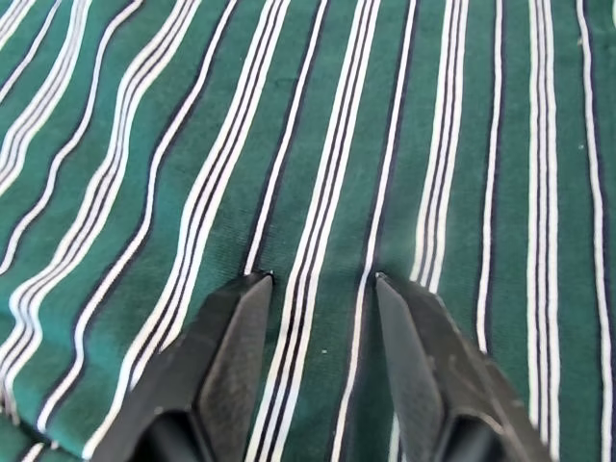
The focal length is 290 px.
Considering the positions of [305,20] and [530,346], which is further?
[305,20]

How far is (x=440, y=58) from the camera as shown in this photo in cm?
12.1

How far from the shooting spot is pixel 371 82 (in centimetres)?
11.9

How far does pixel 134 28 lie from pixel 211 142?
2.66 inches

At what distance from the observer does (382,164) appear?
0.111m

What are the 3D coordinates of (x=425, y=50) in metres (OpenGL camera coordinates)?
(0.046, 0.083, -0.121)

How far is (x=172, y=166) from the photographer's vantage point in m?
0.112

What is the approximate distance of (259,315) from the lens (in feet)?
0.261

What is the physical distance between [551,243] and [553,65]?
0.076 m

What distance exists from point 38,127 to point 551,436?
0.218m

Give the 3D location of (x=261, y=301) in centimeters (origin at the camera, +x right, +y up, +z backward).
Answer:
(-1.5, -1.4, -8.1)

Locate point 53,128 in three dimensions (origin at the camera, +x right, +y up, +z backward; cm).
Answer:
(-10.8, 5.1, -11.9)

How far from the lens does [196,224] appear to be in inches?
4.22

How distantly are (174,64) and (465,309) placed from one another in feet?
0.493

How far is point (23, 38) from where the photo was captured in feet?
0.427

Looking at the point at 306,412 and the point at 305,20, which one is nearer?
the point at 306,412

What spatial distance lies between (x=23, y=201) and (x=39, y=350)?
0.057m

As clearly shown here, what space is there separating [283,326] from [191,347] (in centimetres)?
4.3

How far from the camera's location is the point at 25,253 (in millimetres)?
106

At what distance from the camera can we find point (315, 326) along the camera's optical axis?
10.0cm
